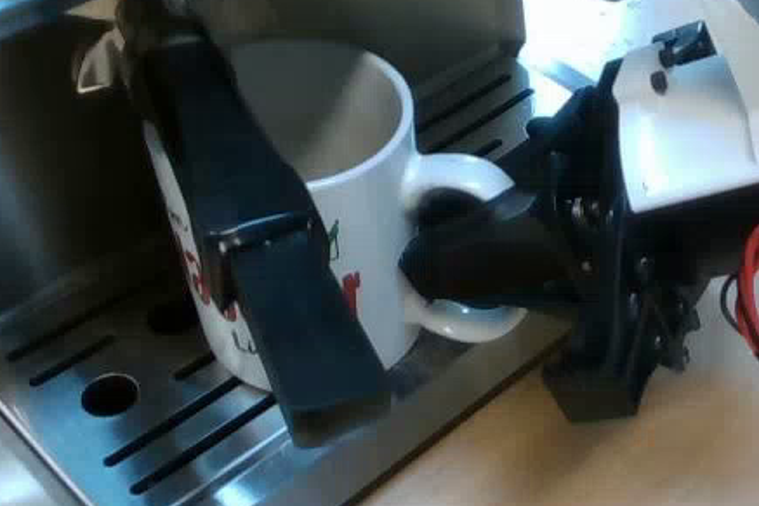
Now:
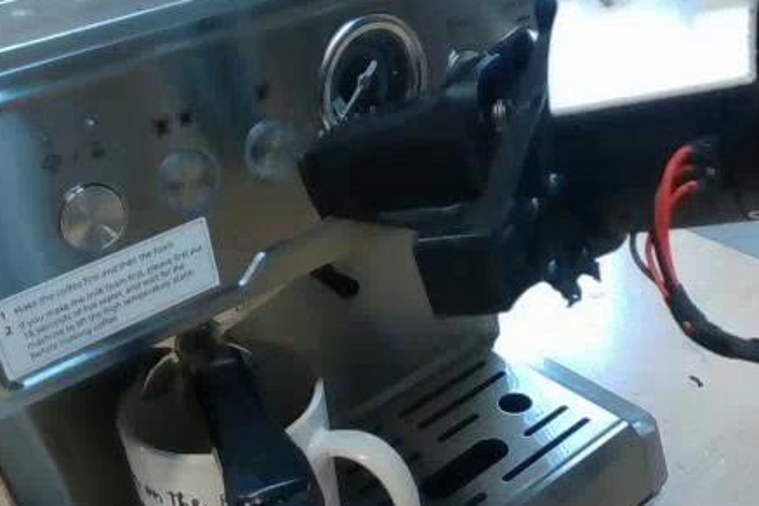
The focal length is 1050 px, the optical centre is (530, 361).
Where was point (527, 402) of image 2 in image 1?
hidden
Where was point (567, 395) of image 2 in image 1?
hidden
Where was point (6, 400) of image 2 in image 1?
out of view
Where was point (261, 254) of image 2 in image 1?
out of view
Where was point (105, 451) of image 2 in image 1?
[38, 158]
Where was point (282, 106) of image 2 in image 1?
out of view
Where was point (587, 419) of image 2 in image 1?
hidden
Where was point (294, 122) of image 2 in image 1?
out of view
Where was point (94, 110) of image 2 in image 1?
out of view
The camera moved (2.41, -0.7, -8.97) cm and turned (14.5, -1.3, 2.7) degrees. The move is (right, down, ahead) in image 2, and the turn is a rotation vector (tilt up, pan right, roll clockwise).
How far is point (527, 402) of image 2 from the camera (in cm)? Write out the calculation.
Same point in image 1: hidden, so can't triangulate
Depth: about 58.2 cm
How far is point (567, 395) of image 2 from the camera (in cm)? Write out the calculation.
Same point in image 1: hidden, so can't triangulate
Depth: about 58.3 cm
